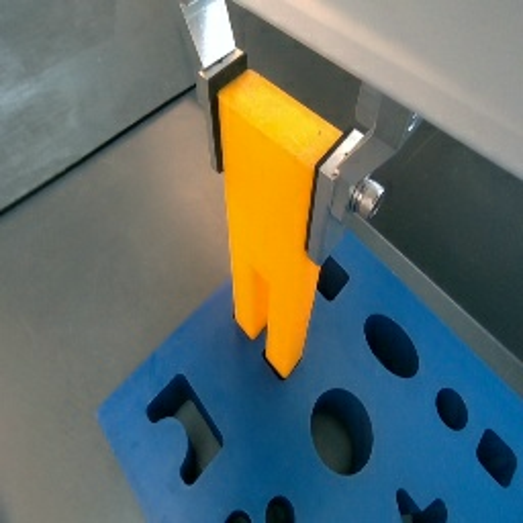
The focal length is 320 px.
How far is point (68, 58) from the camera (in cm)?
37.7
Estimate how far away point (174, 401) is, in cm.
24.6
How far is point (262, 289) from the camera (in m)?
0.21
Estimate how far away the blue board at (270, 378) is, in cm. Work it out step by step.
Real span: about 26.8 cm
Endpoints: (129, 378), (497, 378)
Span in pixels = 497 - 129 = 368 px
Depth = focal length * real span / span in pixels = 320 * 26.8 / 368 = 23.3 cm
